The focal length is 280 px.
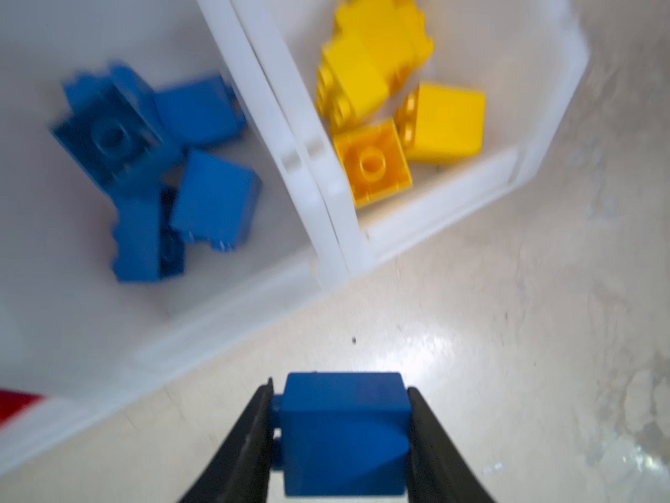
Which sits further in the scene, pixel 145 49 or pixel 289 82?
pixel 145 49

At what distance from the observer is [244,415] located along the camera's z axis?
0.263 feet

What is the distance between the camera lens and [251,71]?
0.098m

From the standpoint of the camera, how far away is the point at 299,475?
3.46 inches

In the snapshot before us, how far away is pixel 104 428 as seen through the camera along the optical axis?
0.583ft

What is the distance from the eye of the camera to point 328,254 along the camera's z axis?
0.422ft

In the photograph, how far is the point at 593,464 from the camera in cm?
20.6

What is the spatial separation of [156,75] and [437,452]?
21.5cm

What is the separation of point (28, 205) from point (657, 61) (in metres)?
0.385

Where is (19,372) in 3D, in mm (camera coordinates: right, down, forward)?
(-110, 39, 102)

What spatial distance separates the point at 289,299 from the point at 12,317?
0.098 m

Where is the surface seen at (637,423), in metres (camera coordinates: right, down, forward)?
(0.226, 0.119, 0.207)

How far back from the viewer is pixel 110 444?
7.02 inches

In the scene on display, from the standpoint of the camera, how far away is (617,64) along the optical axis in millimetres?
192

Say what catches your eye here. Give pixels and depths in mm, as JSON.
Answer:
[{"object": "bins", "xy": [337, 244], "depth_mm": 126}, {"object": "blue lego", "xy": [343, 439], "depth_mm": 84}]

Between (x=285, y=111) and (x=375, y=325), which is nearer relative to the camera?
(x=285, y=111)

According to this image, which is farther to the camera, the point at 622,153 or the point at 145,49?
the point at 622,153

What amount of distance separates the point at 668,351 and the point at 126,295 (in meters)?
0.366
